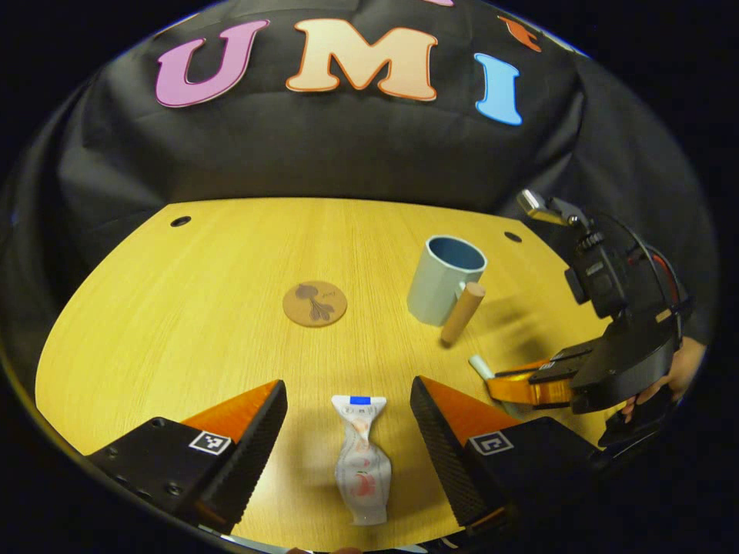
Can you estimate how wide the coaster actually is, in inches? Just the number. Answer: 3.1
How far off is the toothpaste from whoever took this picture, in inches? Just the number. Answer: 5.2
